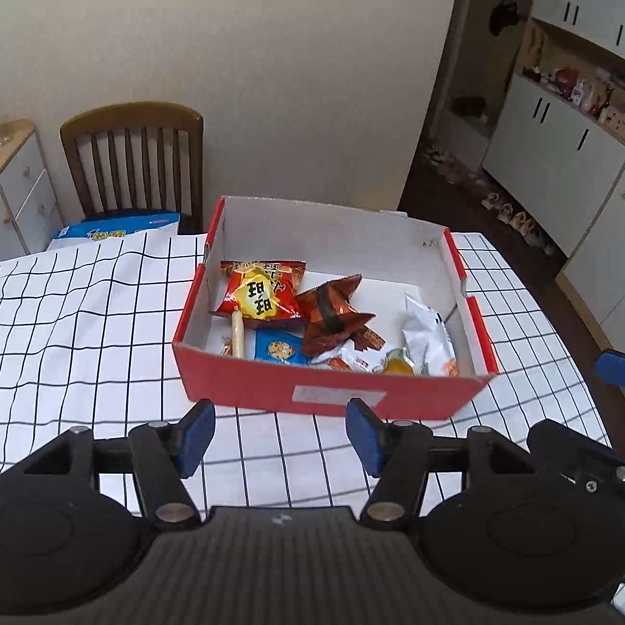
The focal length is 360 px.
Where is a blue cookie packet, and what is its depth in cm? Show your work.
Position in the image: (275, 345)
Endpoints: (255, 344), (300, 349)
Apparent size = sqrt((300 - 255)**2 + (349 - 344)**2) = 45 px
Real size ~ 4.9 cm
Depth = focal length * real size / apparent size = 360 * 4.9 / 45 = 39.2 cm
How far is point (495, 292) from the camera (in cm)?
49.8
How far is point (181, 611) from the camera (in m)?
0.037
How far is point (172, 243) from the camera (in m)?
0.494
